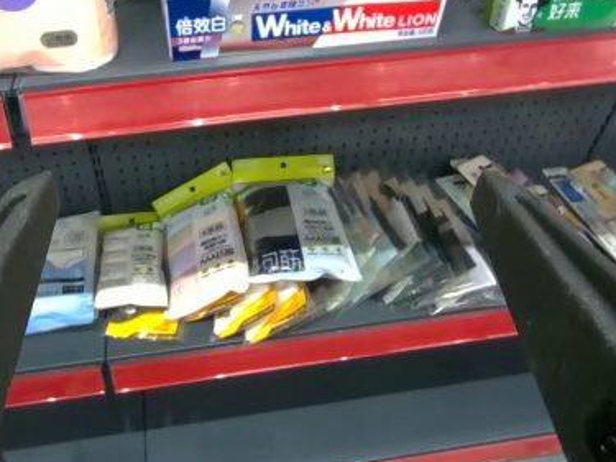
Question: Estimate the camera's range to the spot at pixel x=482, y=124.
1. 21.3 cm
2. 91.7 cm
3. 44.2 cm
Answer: 2. 91.7 cm

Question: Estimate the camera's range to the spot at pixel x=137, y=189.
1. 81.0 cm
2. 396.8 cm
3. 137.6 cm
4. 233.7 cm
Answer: 1. 81.0 cm

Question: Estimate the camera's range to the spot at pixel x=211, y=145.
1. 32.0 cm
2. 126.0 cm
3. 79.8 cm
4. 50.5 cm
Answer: 3. 79.8 cm

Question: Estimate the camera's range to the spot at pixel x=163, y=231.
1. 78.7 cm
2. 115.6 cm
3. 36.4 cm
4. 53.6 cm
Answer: 1. 78.7 cm

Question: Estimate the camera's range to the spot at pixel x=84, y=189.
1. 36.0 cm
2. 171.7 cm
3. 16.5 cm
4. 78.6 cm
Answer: 4. 78.6 cm

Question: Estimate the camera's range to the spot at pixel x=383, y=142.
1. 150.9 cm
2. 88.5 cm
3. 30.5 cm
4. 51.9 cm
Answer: 2. 88.5 cm

